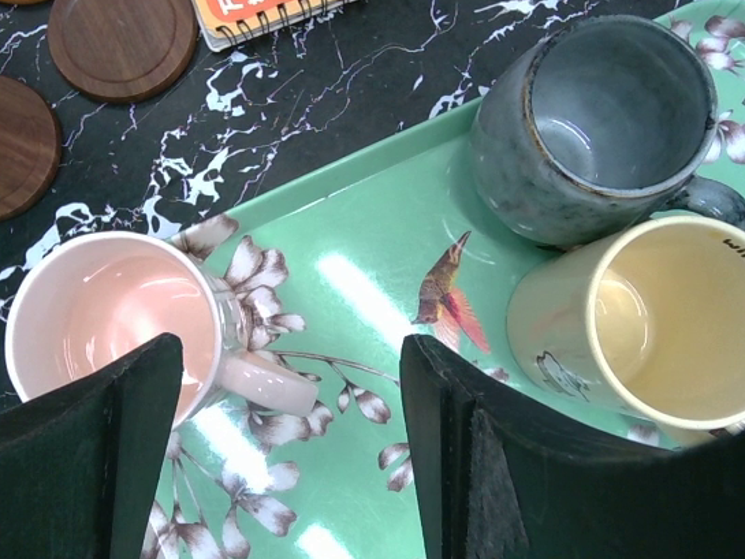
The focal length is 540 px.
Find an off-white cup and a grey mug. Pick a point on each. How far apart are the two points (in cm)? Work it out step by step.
Off-white cup: pixel (660, 351), depth ≈ 27.5 cm
Grey mug: pixel (593, 133), depth ≈ 28.9 cm
Difference in the image plane ≈ 12.0 cm
Depth difference = 28.9 - 27.5 = 1.4 cm
Total distance = √(difference in the image plane² + depth difference²) = √(12.0² + 1.4²) = 12.1 cm
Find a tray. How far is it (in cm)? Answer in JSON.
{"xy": [280, 509], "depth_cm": 29.0}
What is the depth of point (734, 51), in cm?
31.0
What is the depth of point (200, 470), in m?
0.293
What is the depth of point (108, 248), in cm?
22.8
